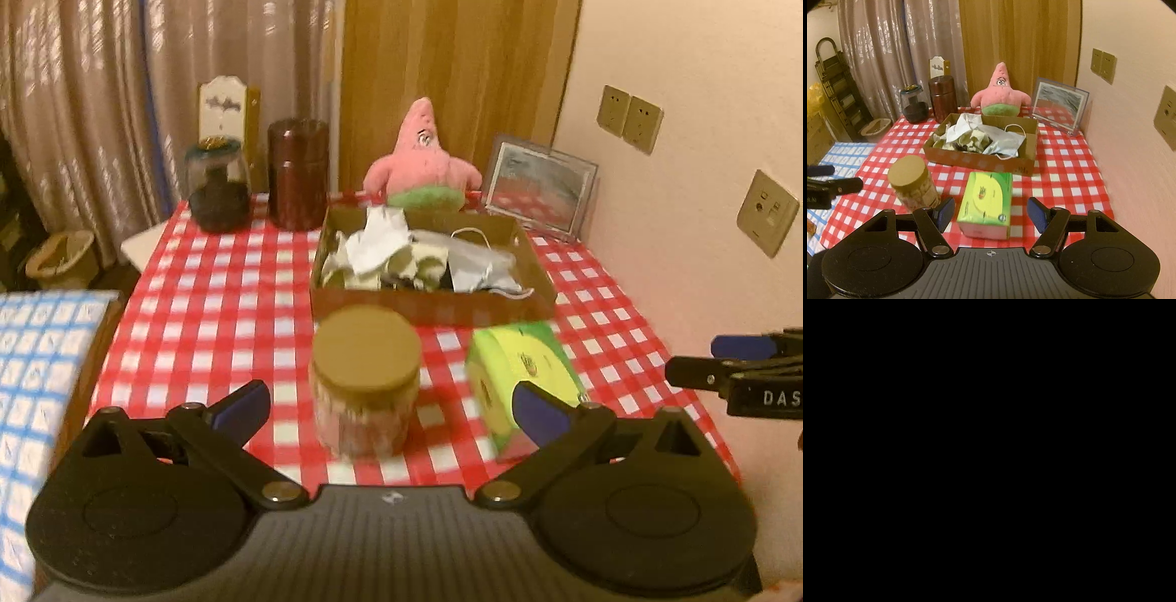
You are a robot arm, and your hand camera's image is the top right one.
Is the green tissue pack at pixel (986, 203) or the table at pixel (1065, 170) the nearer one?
The green tissue pack is closer.
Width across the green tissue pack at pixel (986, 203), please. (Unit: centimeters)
About 9.7 cm.
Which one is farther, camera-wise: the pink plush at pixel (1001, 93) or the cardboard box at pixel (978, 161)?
I think the pink plush.
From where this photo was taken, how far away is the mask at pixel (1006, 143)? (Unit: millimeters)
Looks like 477 mm.
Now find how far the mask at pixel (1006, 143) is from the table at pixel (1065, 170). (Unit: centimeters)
Just about 19.6 cm.
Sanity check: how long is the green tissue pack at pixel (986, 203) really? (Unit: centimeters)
Around 14.5 cm, longest side.
